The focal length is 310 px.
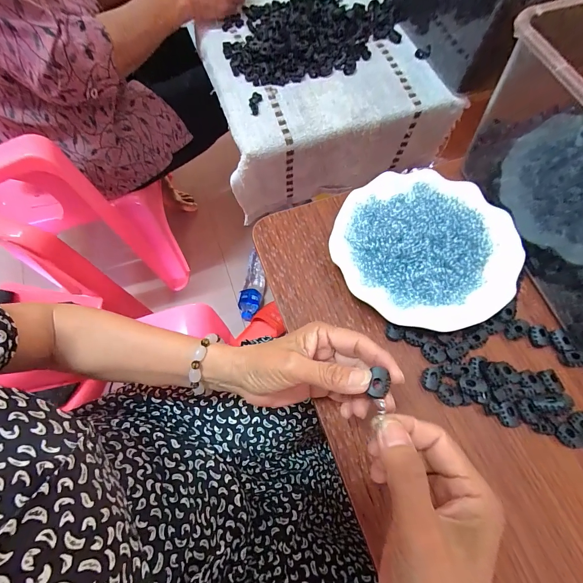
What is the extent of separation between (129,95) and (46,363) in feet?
1.573

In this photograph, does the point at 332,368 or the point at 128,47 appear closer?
the point at 332,368

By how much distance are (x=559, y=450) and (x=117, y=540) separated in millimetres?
366

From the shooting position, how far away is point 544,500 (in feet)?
0.866

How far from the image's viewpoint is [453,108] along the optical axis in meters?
0.505

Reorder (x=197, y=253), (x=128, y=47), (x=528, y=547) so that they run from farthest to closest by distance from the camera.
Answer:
1. (x=197, y=253)
2. (x=128, y=47)
3. (x=528, y=547)

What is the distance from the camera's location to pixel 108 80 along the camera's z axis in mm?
458

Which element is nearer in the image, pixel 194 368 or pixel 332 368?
pixel 332 368

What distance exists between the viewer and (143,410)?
0.377 meters

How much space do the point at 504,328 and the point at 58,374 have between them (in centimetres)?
47.6

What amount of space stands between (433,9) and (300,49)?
0.209 m

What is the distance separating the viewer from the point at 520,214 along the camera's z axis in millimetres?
344

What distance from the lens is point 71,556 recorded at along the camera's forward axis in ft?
0.537

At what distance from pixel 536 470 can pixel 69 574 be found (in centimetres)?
35.7

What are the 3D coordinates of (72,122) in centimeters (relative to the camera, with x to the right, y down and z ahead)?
(-35.4, -26.7, 50.1)

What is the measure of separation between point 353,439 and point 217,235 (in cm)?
87.7

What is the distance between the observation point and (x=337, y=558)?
0.370 metres

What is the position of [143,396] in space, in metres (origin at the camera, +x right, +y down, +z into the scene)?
(-0.193, 0.137, 0.383)

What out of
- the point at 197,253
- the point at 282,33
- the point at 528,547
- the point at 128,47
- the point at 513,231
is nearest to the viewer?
the point at 528,547

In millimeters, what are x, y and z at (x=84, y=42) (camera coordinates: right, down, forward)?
(-274, -324, 419)

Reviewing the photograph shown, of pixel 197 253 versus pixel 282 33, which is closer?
pixel 282 33

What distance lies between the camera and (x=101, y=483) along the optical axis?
21.2 cm

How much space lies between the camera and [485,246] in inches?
12.79
